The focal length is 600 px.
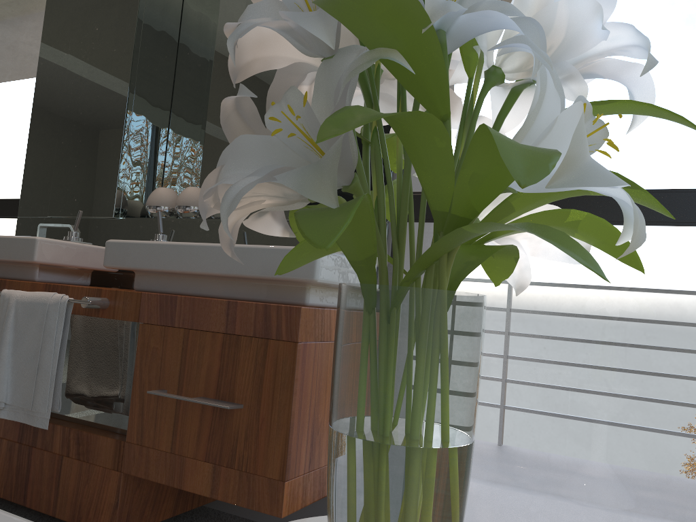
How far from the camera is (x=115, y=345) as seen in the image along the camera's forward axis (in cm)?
173

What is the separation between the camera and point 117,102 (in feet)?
7.98

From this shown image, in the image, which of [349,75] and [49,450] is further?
[49,450]

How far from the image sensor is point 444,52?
512mm

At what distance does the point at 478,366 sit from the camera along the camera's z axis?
54cm

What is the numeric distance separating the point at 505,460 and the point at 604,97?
4096 millimetres

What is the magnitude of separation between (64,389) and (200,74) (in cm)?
141

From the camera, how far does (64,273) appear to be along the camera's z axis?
2148 mm

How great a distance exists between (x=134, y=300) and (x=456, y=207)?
4.40 feet

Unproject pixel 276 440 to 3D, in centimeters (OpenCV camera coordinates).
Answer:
(-17, 43, 140)

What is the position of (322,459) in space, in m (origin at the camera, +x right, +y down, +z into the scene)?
(-0.06, 0.52, 1.53)

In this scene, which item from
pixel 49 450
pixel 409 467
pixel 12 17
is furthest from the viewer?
pixel 12 17

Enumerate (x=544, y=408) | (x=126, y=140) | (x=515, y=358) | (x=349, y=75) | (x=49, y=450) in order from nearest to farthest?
(x=349, y=75) < (x=49, y=450) < (x=126, y=140) < (x=544, y=408) < (x=515, y=358)

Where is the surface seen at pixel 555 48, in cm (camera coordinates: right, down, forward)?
(20, -20, 58)

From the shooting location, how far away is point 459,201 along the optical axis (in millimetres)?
501

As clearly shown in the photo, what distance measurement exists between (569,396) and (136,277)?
292 centimetres

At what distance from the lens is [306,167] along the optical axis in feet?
1.51

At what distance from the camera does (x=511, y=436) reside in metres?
3.74

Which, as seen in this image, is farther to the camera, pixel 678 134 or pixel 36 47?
pixel 36 47

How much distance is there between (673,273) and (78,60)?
3.55 metres

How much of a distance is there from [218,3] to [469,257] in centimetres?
234

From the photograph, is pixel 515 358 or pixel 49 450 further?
pixel 515 358

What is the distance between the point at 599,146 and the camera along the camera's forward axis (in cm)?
53
